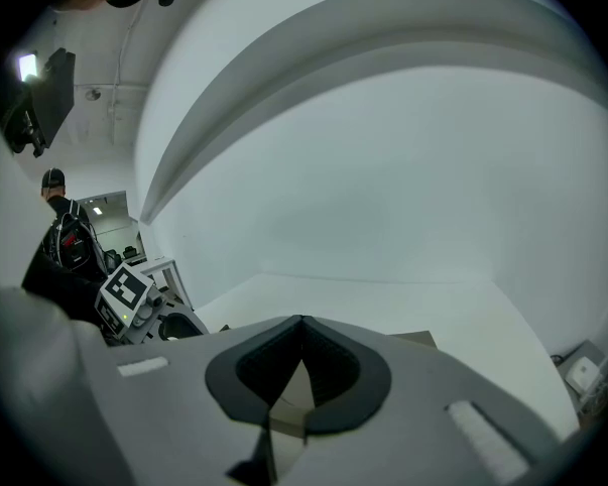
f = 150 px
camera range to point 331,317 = 318 mm
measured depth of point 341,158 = 364 mm
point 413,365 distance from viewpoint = 43 mm
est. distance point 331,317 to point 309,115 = 539 mm
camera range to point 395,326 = 247 mm
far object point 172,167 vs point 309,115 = point 172,167
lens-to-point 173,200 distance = 1057 mm
